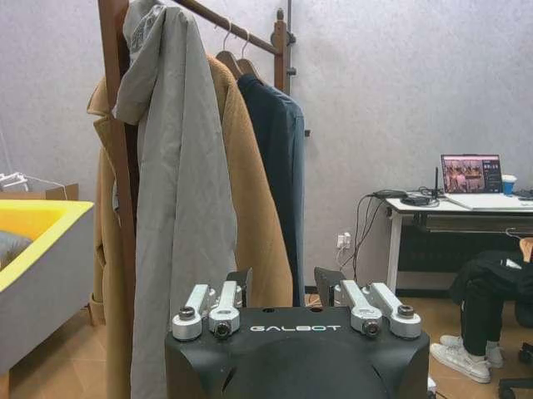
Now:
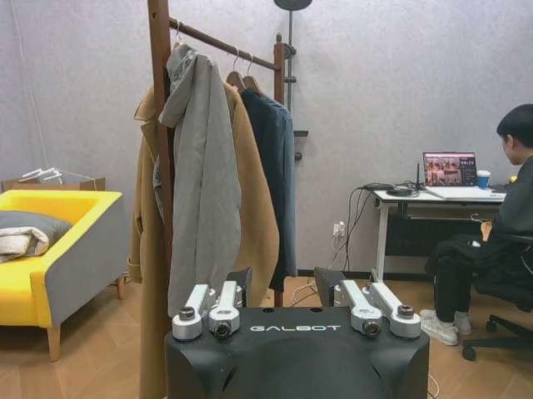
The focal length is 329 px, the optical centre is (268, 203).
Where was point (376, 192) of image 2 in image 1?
[388, 200]
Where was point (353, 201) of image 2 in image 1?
[362, 210]
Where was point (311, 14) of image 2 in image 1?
out of view
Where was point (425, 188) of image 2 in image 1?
[444, 195]
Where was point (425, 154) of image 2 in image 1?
[443, 156]
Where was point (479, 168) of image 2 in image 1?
[504, 172]
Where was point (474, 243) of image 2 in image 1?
[509, 262]
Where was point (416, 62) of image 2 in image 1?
[432, 52]
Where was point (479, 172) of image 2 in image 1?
[504, 177]
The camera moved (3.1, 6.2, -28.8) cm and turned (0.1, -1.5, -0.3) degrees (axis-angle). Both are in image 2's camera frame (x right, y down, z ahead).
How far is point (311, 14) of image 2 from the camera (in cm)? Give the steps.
Same point in image 1: out of view, so can't triangulate
Estimated depth ~ 222.1 cm
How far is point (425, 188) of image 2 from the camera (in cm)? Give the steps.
Same point in image 1: (444, 195)
Lens distortion: small
With the camera's turn undone = (444, 195) rotated by (-0.1, 1.5, 0.3) degrees = (455, 196)
Parallax in x = 455 - 425 = 30 px
Pixels from centre = 455 - 268 = 187 px
Depth = (focal length * move right - pixels from centre * move ahead) / parallax = (329 * 3.1 - 187 * (-28.8)) / 30 = (1019.9 - (-5385.6)) / 30 = 6405.5 / 30 = 213.5 cm
